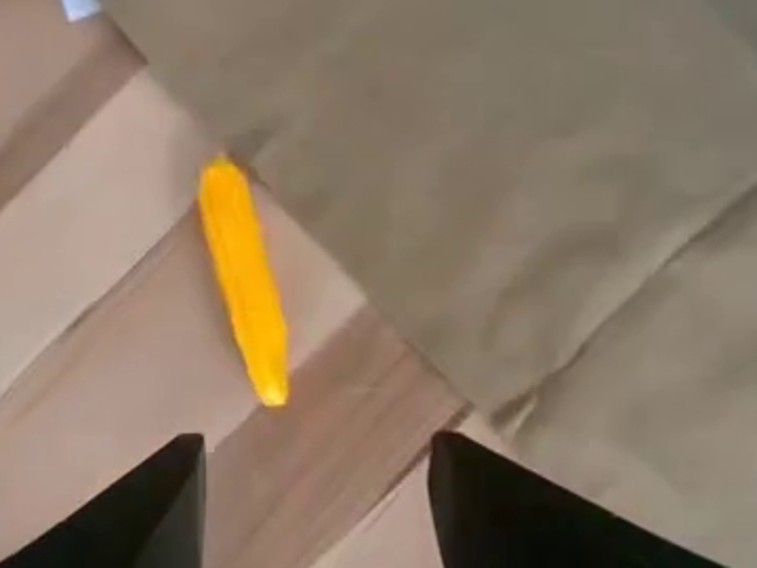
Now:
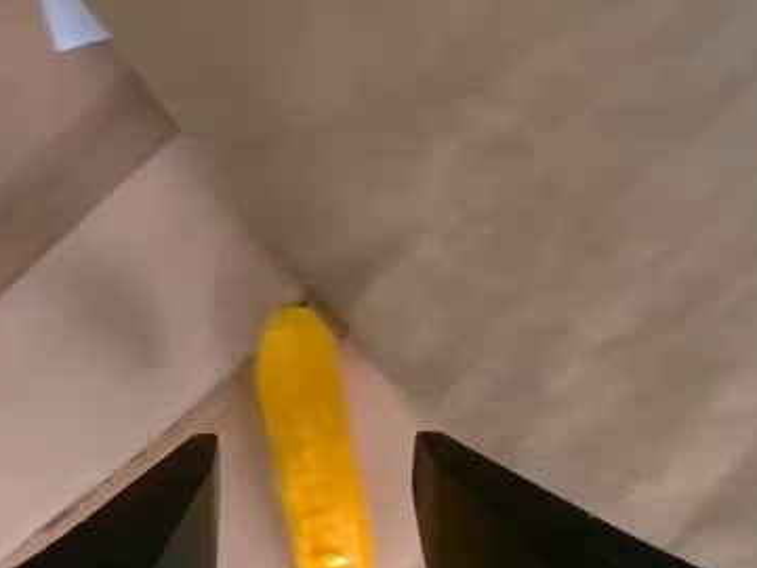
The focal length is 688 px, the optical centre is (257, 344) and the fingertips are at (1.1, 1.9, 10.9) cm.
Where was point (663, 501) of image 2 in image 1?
[479, 282]
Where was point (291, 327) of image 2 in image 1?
[215, 167]
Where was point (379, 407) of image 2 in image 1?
[280, 222]
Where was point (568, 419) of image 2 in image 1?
[406, 233]
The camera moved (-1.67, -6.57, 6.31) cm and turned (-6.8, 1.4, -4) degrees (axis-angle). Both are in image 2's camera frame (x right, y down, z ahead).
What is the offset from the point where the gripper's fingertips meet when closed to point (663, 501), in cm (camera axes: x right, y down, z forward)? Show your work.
In image 1: (479, 282)
Lens distortion: small
With the camera's turn undone = (479, 282) rotated by (6.8, -1.4, 4) degrees = (471, 215)
Disparity in y = 215 − 501 = -286 px
Pixels from centre = 215 − 344 = -129 px
Depth = (focal length × move down − pixels from centre × move ahead) / disparity = (688 × (-6.57) − (-129) × 6.31) / (-286) = (-4520.16 − (-813.99)) / (-286) = -3706.17 / (-286) = 13.0 cm
Right of the camera = (x − centre x) × depth / focal length = (663 − 257) × 13.0 / 688 = 7.7 cm
Down from the camera = (y − centre y) × depth / focal length = (501 − 344) × 13.0 / 688 = 3.0 cm
Offset = (right, down, depth) − fingertips = (7.7, 3.0, 13.0) − (1.1, 1.9, 10.9) = (6.6, 1.1, 2.1) cm
Would closing now pinch that exact spot? no
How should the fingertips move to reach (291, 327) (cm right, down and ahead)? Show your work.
In image 1: (215, 167)
Lens distortion: small
With the camera's turn undone = (215, 167) rotated by (6.8, -1.4, 4) degrees = (212, 73)
Disparity in y = 73 − 327 = -254 px
Pixels from centre = 73 − 344 = -271 px
Depth = (focal length × move down − pixels from centre × move ahead) / disparity = (688 × (-6.57) − (-271) × 6.31) / (-254) = (-4520.16 − (-1710.01)) / (-254) = -2810.15 / (-254) = 11.1 cm
Right of the camera = (x − centre x) × depth / focal length = (291 − 257) × 11.1 / 688 = 0.5 cm
Down from the camera = (y − centre y) × depth / focal length = (327 − 344) × 11.1 / 688 = -0.3 cm
Offset = (right, down, depth) − fingertips = (0.5, -0.3, 11.1) − (1.1, 1.9, 10.9) = (-0.6, -2.2, 0.2) cm
Would closing now pinch that exact spot? no
